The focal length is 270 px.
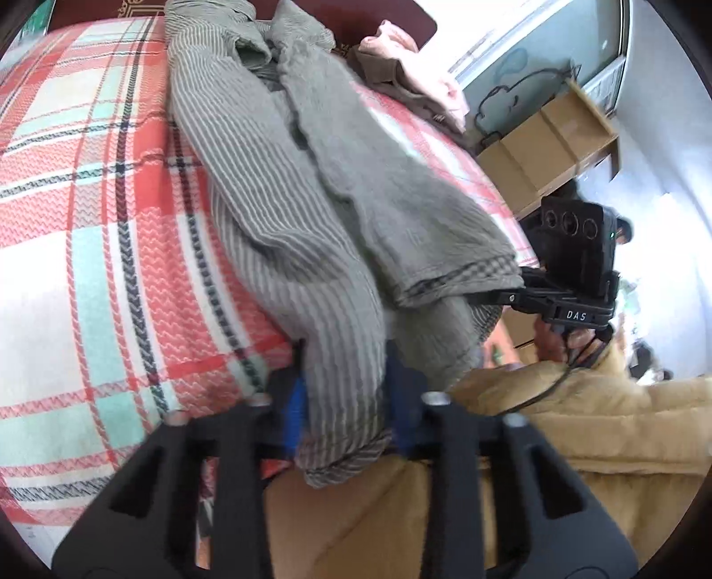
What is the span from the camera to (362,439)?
95 millimetres

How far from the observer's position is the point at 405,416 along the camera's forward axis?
0.241 ft

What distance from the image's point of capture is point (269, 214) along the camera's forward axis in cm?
12.4

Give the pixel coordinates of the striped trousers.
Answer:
[289, 232]

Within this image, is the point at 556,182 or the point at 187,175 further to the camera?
the point at 556,182

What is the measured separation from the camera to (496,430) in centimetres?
6.6

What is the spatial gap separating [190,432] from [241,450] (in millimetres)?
21

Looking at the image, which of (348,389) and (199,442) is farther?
(348,389)

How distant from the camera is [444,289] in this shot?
146 millimetres

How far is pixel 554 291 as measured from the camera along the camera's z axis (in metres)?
0.171

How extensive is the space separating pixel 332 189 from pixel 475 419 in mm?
146

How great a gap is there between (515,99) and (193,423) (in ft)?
4.342

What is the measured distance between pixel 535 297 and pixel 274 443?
189mm

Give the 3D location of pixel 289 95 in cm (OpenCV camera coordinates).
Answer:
(-5.0, -16.1, 18.9)

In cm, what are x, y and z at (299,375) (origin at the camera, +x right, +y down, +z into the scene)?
(-1.9, 3.5, 10.0)

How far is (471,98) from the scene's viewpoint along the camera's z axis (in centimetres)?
75.1

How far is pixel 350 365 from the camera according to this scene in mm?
98

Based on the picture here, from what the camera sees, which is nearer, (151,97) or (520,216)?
(151,97)
